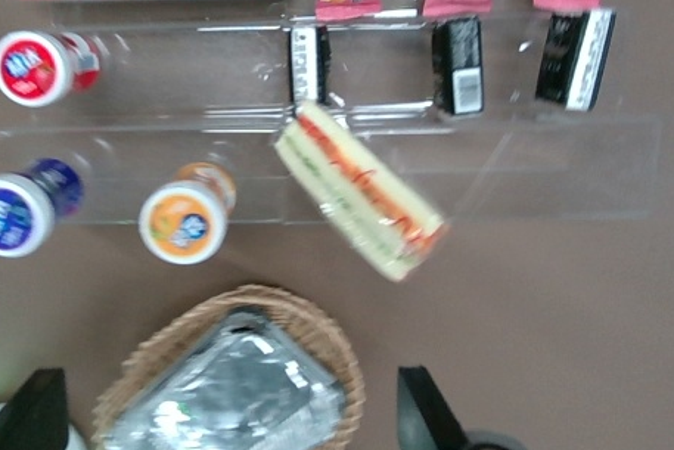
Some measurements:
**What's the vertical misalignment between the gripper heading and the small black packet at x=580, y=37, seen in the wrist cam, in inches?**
up: 4.8 in

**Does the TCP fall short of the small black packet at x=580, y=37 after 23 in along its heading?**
nope

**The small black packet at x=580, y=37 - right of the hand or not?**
yep

